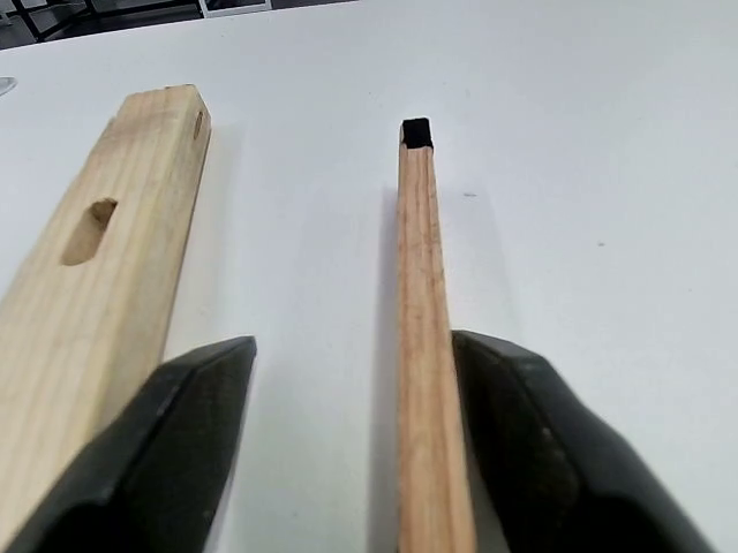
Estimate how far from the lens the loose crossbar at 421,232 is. approximately 0.098 m
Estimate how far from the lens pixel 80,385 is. approximately 0.086 m
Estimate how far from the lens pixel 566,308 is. approximately 0.108 m
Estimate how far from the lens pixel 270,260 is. approximately 0.131 m
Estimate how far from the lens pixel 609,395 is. approximately 0.093 m
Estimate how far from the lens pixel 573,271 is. approximately 0.116 m
